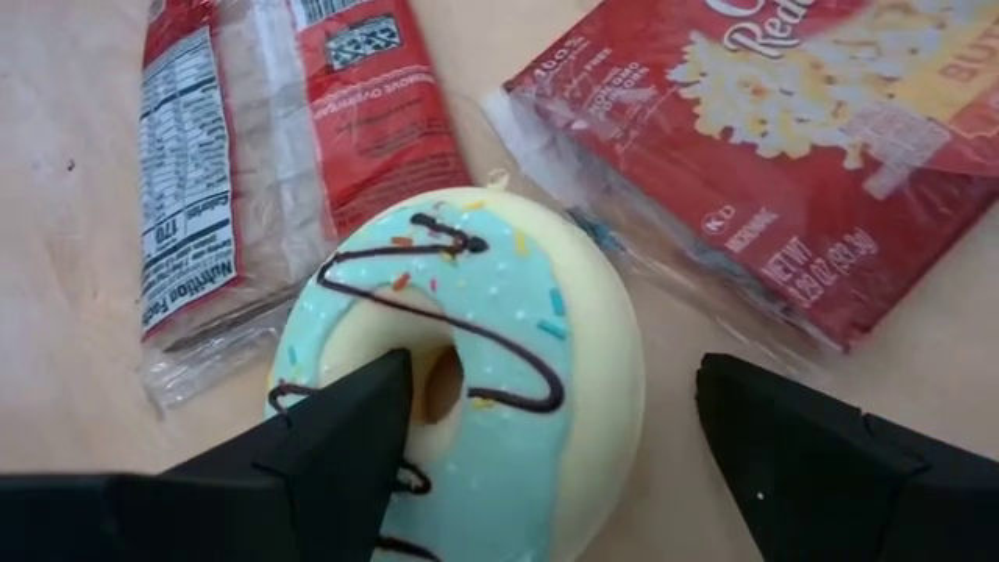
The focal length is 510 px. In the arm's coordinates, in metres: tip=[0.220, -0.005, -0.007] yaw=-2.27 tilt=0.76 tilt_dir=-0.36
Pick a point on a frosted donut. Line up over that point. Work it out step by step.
Frosted donut: pixel (465, 272)
Going straight down, the gripper lands at: (550, 368)
Error right in the picture ≈ -0.009 m
Error up in the picture ≈ 0.014 m
Picture right, in the arm's axes = (cos(yaw), sin(yaw)) = (cos(-2.27), sin(-2.27)) = (-0.644, -0.765)
Picture up, in the arm's axes = (-sin(yaw), cos(yaw)) = (0.765, -0.644)
Move = error right · picture right + error up · picture up = -0.009 · (-0.644, -0.765) + 0.014 · (0.765, -0.644) = (0.017, -0.002) m
Goal = tip + move = (0.220, -0.005) + (0.017, -0.002) = (0.237, -0.007) m
Distance to move = √(0.017² + (-0.002)²) = 0.017 m
Lined up already (within 0.02 m)? 0.017 < 0.02, so yes
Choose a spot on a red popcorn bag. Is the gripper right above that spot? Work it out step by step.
Red popcorn bag: pixel (765, 130)
Going straight down, the gripper lands at: (550, 368)
Error right in the picture ≈ 0.050 m
Error up in the picture ≈ 0.047 m
Picture right, in the arm's axes = (cos(yaw), sin(yaw)) = (cos(-2.27), sin(-2.27)) = (-0.644, -0.765)
Picture up, in the arm's axes = (-sin(yaw), cos(yaw)) = (0.765, -0.644)
Move = error right · picture right + error up · picture up = 0.050 · (-0.644, -0.765) + 0.047 · (0.765, -0.644) = (0.004, -0.069) m
Goal = tip + move = (0.220, -0.005) + (0.004, -0.069) = (0.224, -0.074) m
Distance to move = √(0.004² + (-0.069)²) = 0.069 m
Lined up (within 0.02 m)? 0.069 ≥ 0.02, so no
